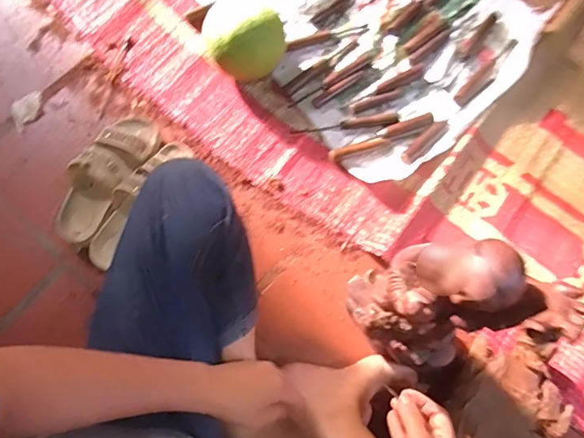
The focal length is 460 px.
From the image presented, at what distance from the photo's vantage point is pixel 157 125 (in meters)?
0.79

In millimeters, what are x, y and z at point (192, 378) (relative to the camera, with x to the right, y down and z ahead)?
(-100, 161, 463)

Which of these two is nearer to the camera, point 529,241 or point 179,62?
point 529,241

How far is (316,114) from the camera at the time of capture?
0.81 metres

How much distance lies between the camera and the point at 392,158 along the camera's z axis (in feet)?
2.57

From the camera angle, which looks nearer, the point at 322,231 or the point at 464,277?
the point at 464,277

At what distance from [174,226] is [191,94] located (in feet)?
1.25

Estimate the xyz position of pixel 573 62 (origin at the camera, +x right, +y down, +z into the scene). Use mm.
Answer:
(514, -285, 853)

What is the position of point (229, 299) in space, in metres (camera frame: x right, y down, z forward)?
(-0.071, 0.092, 0.527)

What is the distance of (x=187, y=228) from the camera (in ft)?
1.69

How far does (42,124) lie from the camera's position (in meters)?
0.79

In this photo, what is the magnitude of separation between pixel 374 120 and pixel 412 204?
0.545 feet

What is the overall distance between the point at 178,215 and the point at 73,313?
315mm

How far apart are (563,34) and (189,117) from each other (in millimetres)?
699

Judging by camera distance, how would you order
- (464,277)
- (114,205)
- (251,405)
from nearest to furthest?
(464,277)
(251,405)
(114,205)

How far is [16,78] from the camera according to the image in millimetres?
817

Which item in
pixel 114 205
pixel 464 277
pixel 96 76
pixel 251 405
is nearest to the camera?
pixel 464 277

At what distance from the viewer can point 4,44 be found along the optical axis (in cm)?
83.5

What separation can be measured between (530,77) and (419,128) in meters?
0.23

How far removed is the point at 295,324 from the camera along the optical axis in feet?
2.33

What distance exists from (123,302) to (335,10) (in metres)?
0.67

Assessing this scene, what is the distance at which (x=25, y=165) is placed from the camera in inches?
29.90

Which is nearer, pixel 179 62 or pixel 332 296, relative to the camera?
pixel 332 296
